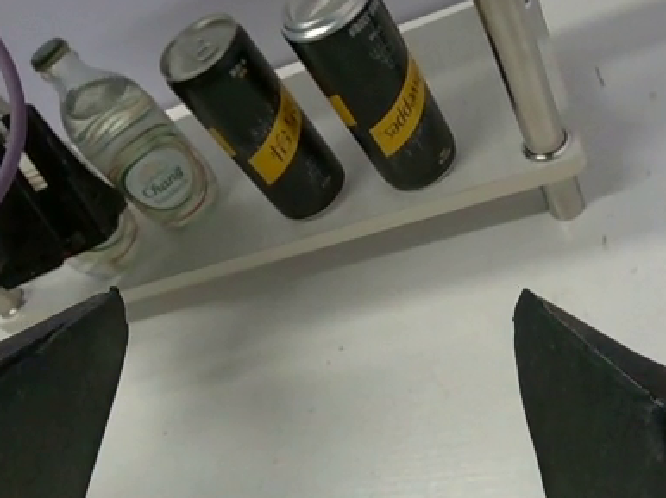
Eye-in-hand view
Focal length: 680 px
For my lab report, what is the width of the bottle at pixel [121, 130]? Roughly is fine. -> 62 mm.
how far away is the shelf leg at pixel [530, 102] from the camera in this shot
Roughly is fine. -> 388 mm.
What's the distance to the bottle at pixel [121, 130] from the camera position? Roughly is fine. -> 469 mm.
Measure the straight-line distance from the bottle at pixel [121, 130] to the shelf leg at pixel [530, 102]. Roughly is fine. -> 273 mm.
Longest side of the bottle at pixel [121, 130] — how long? Roughly is fine. -> 162 mm.
